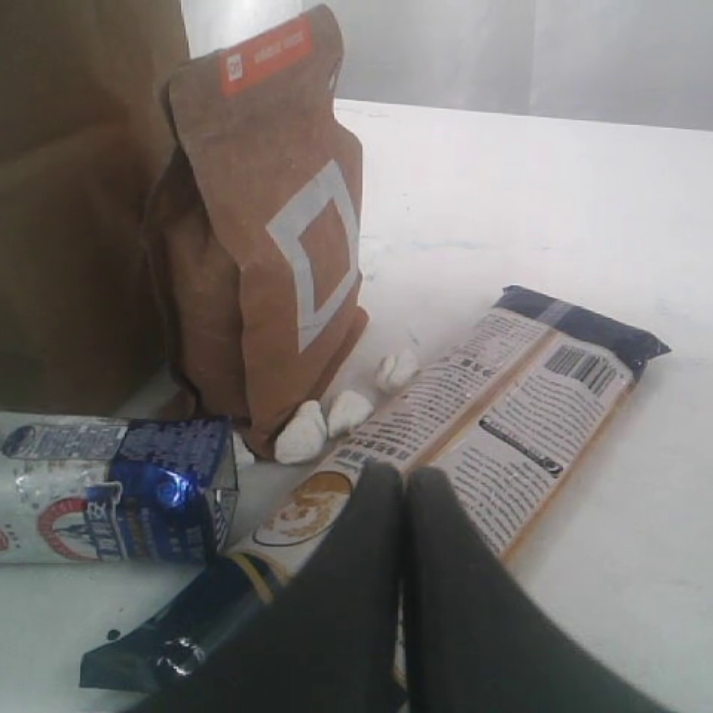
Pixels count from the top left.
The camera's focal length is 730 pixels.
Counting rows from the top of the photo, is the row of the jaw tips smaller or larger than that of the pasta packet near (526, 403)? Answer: larger
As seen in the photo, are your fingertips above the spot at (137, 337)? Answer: no
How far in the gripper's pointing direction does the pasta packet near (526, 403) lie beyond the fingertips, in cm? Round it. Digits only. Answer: 21
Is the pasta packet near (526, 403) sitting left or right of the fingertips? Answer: right
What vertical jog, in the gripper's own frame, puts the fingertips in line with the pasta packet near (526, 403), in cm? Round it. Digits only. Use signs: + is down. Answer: 9
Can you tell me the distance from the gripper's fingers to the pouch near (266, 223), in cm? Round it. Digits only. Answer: 20
